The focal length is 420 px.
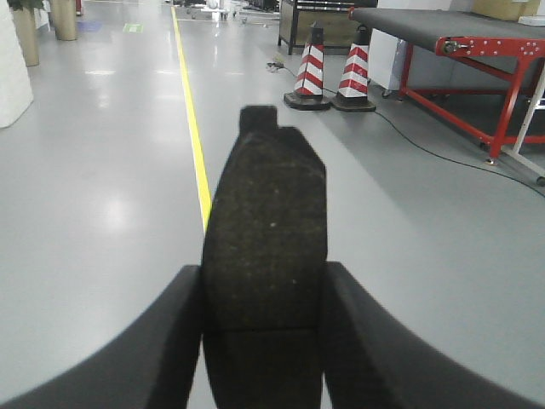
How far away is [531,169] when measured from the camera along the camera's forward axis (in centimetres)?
265.1

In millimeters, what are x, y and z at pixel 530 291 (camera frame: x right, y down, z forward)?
(1059, 420, 1665)

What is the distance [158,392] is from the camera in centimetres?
7.2

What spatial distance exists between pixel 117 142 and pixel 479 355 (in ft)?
7.223

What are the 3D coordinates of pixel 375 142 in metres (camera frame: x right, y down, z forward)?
(0.794, -0.299, 2.939)

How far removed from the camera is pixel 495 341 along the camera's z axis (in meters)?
1.434

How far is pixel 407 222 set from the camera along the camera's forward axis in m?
2.061

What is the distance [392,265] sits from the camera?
1.760m

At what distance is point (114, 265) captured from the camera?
1.629m

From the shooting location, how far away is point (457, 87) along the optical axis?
3897 millimetres

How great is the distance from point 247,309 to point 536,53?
2.844 m

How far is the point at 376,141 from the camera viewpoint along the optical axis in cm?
297.3

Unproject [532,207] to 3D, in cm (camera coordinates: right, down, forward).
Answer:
(145.4, 11.9, 227.5)

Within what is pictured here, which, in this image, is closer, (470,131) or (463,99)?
(470,131)

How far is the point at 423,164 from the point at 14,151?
247.1 cm

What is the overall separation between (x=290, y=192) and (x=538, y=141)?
10.591 ft

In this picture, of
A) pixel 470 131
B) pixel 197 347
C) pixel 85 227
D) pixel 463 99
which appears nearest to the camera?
pixel 197 347

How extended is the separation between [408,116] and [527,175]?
1105mm

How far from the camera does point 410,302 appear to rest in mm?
1578

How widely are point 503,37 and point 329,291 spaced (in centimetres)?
273.8

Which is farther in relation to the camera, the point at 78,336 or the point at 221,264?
the point at 78,336

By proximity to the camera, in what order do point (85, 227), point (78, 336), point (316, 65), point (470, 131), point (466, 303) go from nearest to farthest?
point (78, 336) → point (466, 303) → point (85, 227) → point (470, 131) → point (316, 65)

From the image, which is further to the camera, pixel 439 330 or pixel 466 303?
pixel 466 303
